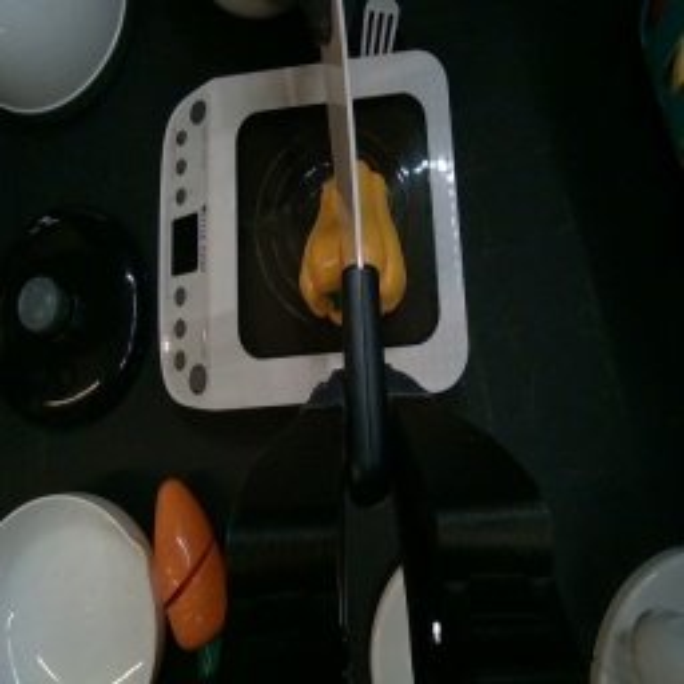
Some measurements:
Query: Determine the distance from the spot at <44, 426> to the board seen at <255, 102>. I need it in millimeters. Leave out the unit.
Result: 218
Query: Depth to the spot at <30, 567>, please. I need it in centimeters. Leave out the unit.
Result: 25.9
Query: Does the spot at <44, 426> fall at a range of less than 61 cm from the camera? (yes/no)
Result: Yes
